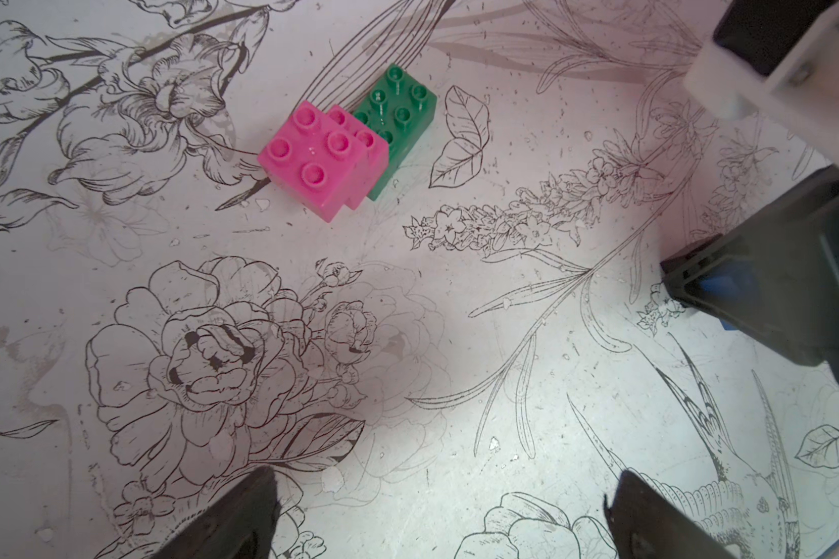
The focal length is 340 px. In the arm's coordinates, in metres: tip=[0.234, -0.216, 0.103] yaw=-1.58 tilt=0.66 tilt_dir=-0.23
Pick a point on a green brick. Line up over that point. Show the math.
Green brick: pixel (396, 110)
Spot straight below the gripper: (419, 426)
Gap right in the picture ≈ -0.015 m
Gap up in the picture ≈ 0.157 m
Picture right, in the arm's axes = (cos(yaw), sin(yaw)) = (cos(-1.58), sin(-1.58)) = (-0.009, -1.000)
Picture up, in the arm's axes = (-sin(yaw), cos(yaw)) = (1.000, -0.009)
Move = gap right × picture right + gap up × picture up = -0.015 × (-0.009, -1.000) + 0.157 × (1.000, -0.009) = (0.157, 0.014) m
New position = tip + move = (0.234, -0.216) + (0.157, 0.014) = (0.391, -0.202) m
Distance to move = √(0.157² + 0.014²) = 0.158 m
Lined up before the move (within 0.02 m)? 0.158 ≥ 0.02, so no
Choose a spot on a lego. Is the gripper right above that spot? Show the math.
Lego: pixel (315, 158)
Spot straight below the gripper: (419, 426)
Gap right in the picture ≈ -0.048 m
Gap up in the picture ≈ 0.109 m
Picture right, in the arm's axes = (cos(yaw), sin(yaw)) = (cos(-1.58), sin(-1.58)) = (-0.009, -1.000)
Picture up, in the arm's axes = (-sin(yaw), cos(yaw)) = (1.000, -0.009)
Move = gap right × picture right + gap up × picture up = -0.048 × (-0.009, -1.000) + 0.109 × (1.000, -0.009) = (0.109, 0.047) m
New position = tip + move = (0.234, -0.216) + (0.109, 0.047) = (0.343, -0.169) m
Distance to move = √(0.109² + 0.047²) = 0.119 m
Lined up (within 0.02 m)? 0.119 ≥ 0.02, so no
